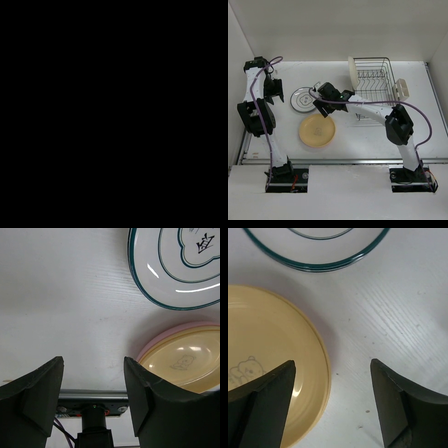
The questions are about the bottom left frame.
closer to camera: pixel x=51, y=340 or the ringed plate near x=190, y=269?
the ringed plate near x=190, y=269
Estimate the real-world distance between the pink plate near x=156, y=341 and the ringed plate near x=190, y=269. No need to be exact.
12 cm
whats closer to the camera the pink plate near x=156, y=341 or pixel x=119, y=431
the pink plate near x=156, y=341
